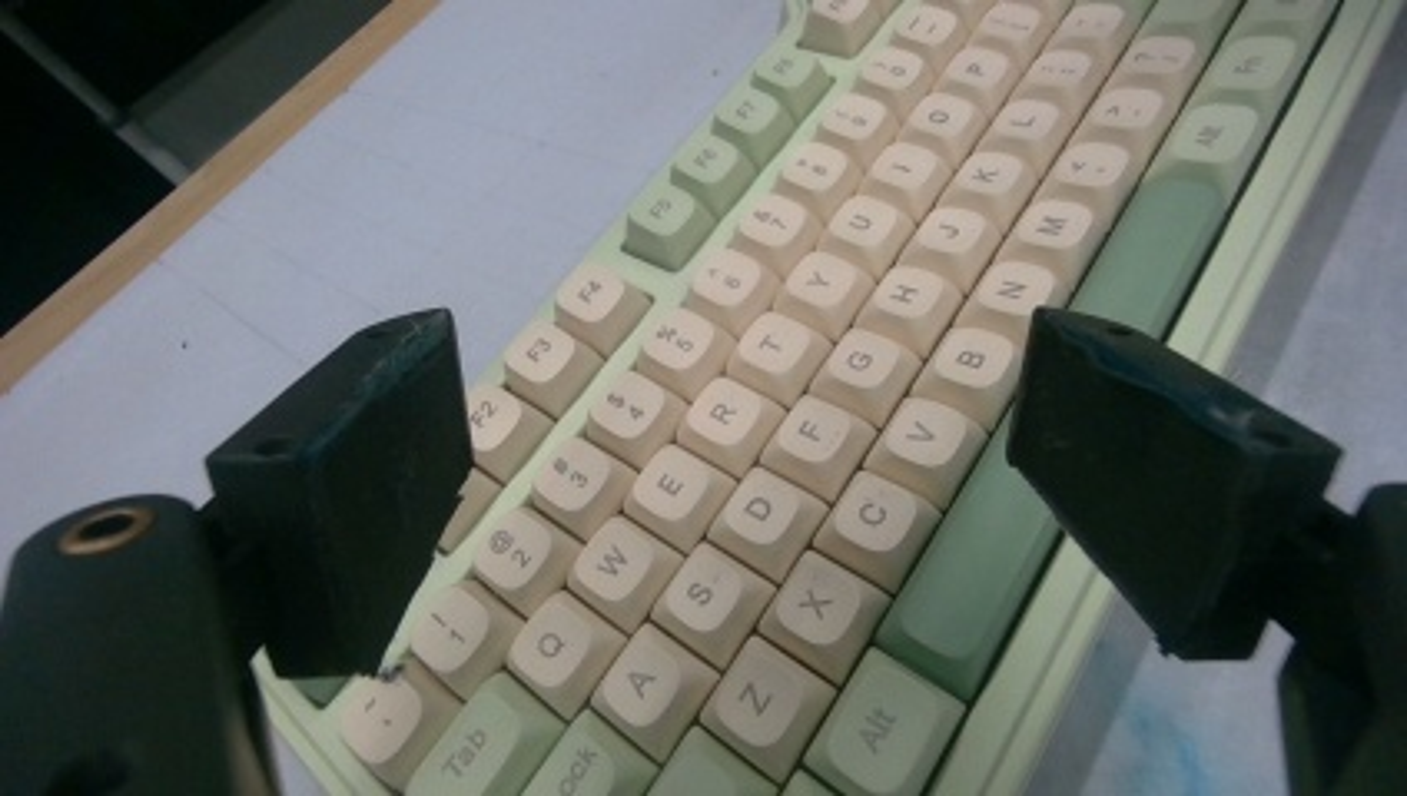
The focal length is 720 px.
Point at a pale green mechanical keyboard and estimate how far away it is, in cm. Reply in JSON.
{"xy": [758, 598], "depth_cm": 13.2}
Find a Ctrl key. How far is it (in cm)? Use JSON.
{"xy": [890, 721], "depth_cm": 11.3}
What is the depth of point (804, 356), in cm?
15.3
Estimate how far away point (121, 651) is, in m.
0.05
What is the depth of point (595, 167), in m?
0.26
